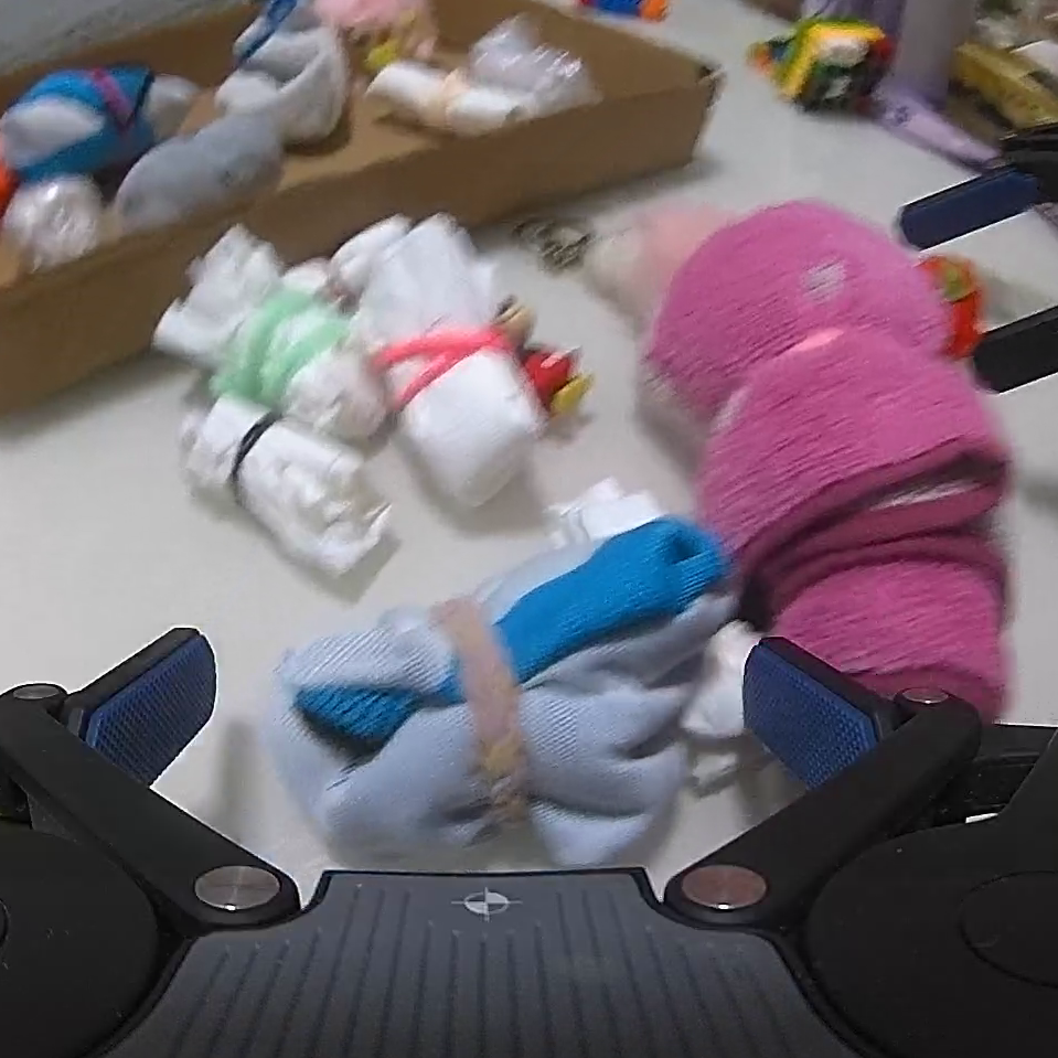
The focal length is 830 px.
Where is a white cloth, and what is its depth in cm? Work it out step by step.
Pixel: (300, 483)
Edges: (258, 521), (315, 435)
Size in pixels = sqrt((315 - 258)**2 + (521 - 435)**2) = 103 px
Real size ~ 2.5 cm
Depth = focal length * real size / size in pixels = 830 * 2.5 / 103 = 20.1 cm
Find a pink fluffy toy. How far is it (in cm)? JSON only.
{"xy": [852, 483], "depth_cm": 13.8}
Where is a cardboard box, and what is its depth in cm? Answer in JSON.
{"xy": [19, 334], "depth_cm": 20.5}
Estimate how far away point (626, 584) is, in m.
0.13
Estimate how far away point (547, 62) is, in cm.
34.3
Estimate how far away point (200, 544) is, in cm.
19.6
